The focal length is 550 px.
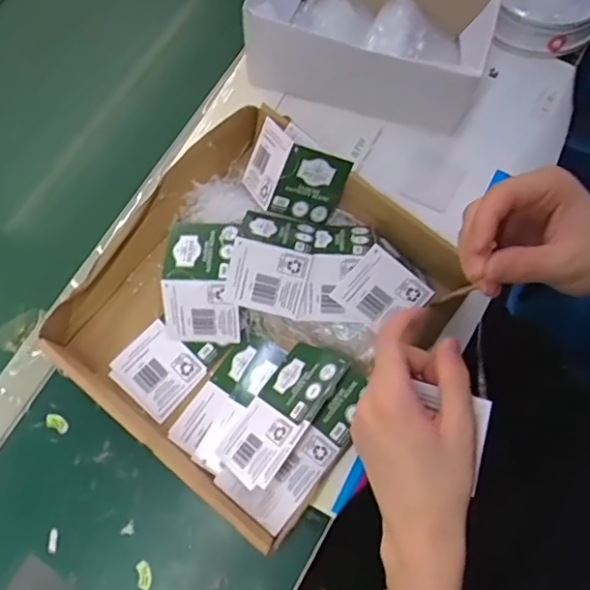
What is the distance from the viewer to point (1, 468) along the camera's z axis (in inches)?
19.86

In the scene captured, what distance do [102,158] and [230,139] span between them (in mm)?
395

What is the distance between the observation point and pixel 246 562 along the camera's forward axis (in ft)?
1.56

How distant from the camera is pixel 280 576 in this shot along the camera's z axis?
0.47m

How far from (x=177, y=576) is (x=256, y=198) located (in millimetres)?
349

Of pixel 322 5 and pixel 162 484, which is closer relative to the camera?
pixel 162 484

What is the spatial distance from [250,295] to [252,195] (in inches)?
4.05

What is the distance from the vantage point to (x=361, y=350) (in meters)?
0.50

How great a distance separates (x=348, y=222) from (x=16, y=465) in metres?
0.39

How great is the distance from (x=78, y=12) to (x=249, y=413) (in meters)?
0.60

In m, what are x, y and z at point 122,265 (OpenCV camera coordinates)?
(-0.166, -0.028, 0.525)

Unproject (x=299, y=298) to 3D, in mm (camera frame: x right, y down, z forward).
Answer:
(4, 3, 494)

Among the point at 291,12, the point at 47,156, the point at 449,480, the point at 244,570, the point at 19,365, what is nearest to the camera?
the point at 449,480

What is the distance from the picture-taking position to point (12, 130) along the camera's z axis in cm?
79.5

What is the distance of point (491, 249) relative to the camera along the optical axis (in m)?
0.33

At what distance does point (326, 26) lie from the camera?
1.840 ft

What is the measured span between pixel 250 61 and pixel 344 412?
1.213 feet

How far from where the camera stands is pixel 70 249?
2.937 feet

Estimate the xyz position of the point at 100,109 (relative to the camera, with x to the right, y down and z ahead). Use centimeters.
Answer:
(-29.1, -27.6, 81.4)

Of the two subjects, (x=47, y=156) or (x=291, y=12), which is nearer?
(x=291, y=12)

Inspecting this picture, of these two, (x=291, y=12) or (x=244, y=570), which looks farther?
(x=291, y=12)

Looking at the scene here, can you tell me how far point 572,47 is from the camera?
59.1 cm

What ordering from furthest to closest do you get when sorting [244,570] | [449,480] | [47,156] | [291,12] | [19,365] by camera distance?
[47,156] > [291,12] > [19,365] > [244,570] > [449,480]
